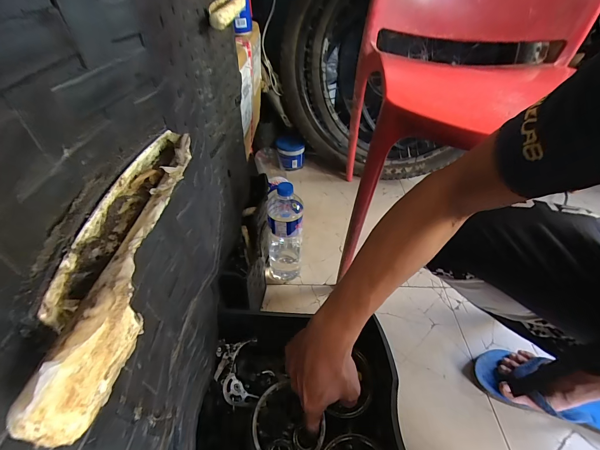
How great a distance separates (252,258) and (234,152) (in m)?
0.25

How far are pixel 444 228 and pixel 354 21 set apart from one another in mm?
871

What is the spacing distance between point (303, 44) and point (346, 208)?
509mm

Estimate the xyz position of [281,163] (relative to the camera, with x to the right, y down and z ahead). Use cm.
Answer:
(-6.6, -22.0, 103.5)

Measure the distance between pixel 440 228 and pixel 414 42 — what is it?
2.542 feet

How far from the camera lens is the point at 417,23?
0.63m

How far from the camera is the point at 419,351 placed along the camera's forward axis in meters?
0.60

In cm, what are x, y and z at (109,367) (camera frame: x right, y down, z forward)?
(-4.5, 3.4, 6.8)

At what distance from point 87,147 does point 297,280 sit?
640 millimetres

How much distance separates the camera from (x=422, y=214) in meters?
0.33

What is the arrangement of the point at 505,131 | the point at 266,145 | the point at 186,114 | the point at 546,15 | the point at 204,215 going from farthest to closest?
the point at 266,145 > the point at 546,15 > the point at 505,131 > the point at 204,215 > the point at 186,114

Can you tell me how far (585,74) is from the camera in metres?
0.22

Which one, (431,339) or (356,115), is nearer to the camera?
(431,339)

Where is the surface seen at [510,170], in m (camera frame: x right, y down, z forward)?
(0.195, -0.051, 0.267)

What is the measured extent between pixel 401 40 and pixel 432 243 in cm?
76.5

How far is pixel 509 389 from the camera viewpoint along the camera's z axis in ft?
1.73

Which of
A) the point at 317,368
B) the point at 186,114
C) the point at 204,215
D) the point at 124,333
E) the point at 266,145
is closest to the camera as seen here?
the point at 124,333

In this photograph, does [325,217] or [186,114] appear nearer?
[186,114]

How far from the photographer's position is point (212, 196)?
0.26 metres

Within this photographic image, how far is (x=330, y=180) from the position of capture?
3.368ft

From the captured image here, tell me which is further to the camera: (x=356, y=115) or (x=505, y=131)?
(x=356, y=115)

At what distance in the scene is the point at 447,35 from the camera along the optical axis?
2.143 ft

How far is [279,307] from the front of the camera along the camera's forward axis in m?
0.67
